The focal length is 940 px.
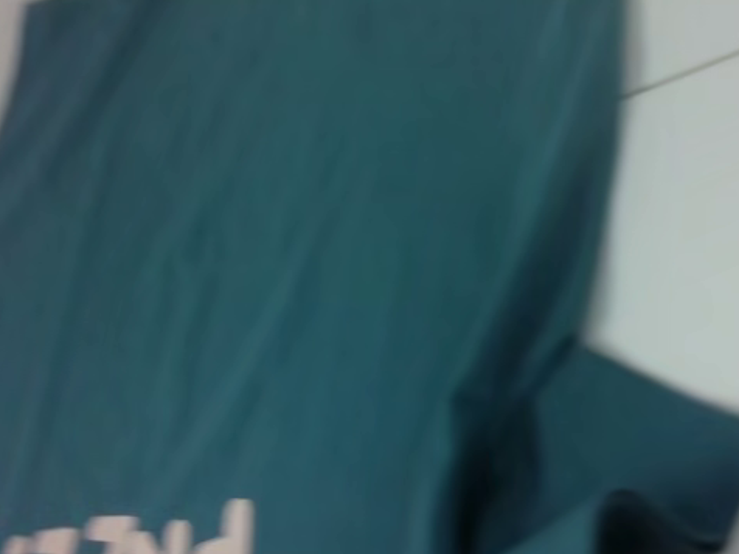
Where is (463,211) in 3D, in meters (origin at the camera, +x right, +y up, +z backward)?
(0.041, 0.029, -0.413)

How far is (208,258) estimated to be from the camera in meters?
0.517

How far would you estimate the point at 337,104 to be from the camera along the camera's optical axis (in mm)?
513

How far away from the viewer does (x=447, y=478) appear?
0.344 meters

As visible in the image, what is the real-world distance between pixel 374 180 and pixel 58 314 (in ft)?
0.782

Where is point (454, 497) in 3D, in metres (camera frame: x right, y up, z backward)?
(0.030, -0.079, -0.337)

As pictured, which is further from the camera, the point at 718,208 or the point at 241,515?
the point at 241,515

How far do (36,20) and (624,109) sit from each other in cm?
61.2

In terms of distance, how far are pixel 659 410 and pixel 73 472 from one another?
0.316m

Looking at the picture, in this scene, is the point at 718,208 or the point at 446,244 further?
the point at 446,244

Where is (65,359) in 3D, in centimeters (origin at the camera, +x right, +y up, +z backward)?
(-17.6, -4.8, -55.4)

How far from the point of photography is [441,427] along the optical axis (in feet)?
1.193

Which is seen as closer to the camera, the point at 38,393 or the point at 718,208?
the point at 718,208

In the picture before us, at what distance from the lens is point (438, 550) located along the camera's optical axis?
32.8 cm

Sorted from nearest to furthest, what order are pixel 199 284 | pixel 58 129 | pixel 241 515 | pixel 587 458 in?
1. pixel 587 458
2. pixel 241 515
3. pixel 199 284
4. pixel 58 129

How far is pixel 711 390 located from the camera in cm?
30.5

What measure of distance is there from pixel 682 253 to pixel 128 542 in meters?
0.283

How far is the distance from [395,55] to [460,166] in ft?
0.340

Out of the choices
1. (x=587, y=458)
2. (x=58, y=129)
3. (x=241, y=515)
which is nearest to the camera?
(x=587, y=458)

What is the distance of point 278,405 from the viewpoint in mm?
427

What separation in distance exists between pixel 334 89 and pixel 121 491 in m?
0.239

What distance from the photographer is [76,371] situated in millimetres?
541

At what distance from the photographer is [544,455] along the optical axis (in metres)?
0.330
